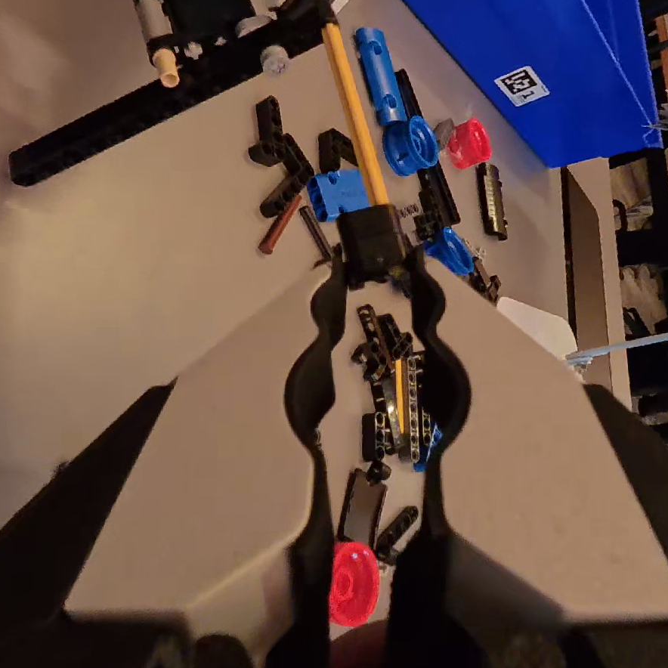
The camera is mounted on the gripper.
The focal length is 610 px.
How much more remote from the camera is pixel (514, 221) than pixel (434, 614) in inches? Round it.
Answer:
10 inches
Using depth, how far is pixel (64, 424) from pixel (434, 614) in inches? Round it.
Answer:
6 inches
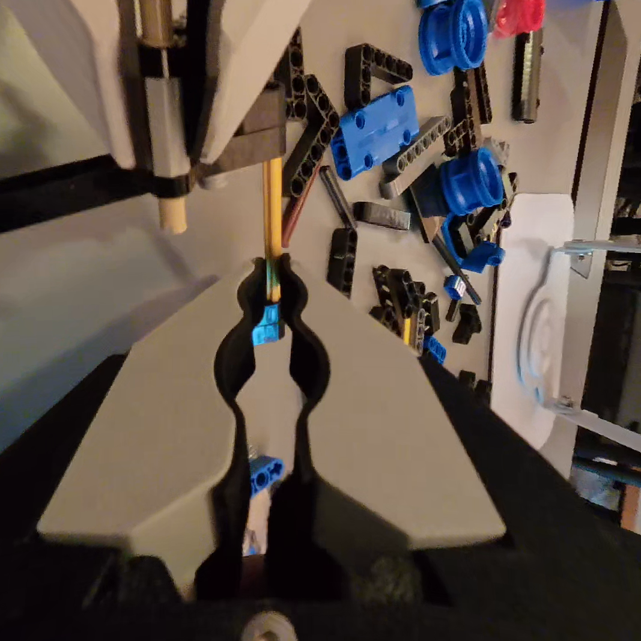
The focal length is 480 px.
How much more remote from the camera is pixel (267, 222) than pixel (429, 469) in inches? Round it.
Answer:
2 inches
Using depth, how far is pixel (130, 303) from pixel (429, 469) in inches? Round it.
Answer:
4 inches
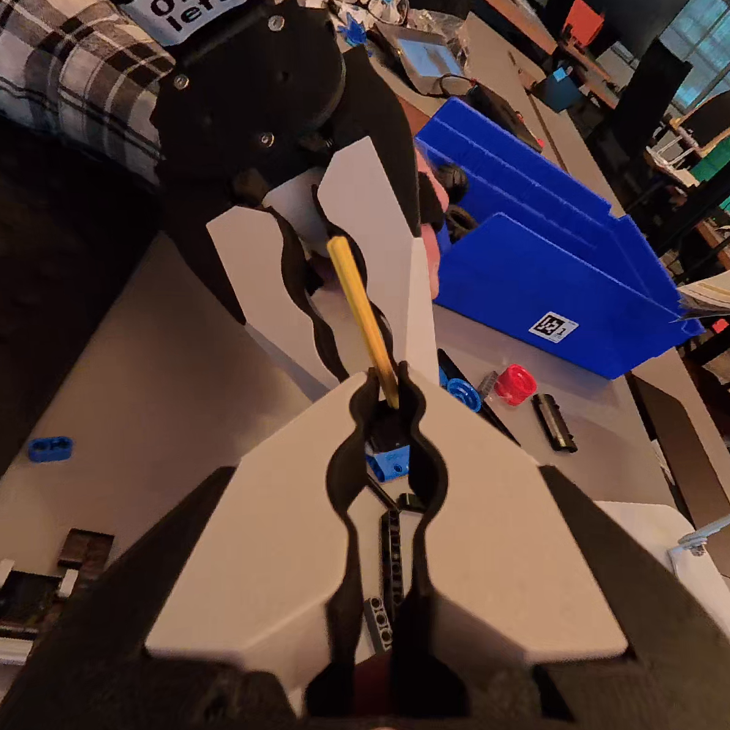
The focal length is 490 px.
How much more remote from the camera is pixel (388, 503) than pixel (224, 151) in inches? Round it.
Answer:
4 inches
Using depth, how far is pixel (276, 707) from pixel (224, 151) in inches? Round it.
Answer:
7 inches
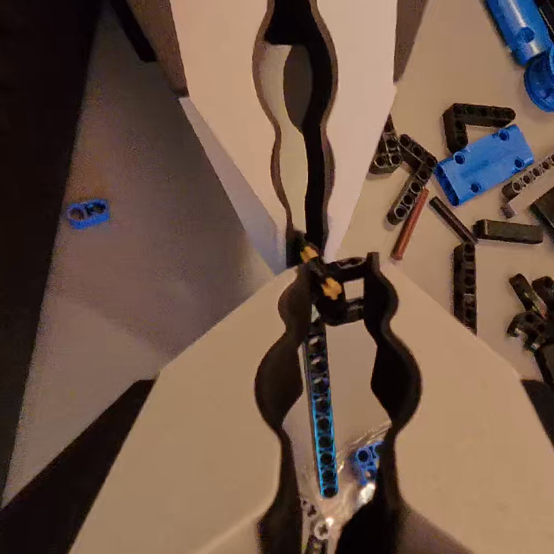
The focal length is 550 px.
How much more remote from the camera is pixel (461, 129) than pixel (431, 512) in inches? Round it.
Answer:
8 inches
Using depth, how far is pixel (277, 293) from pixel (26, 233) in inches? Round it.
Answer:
5 inches
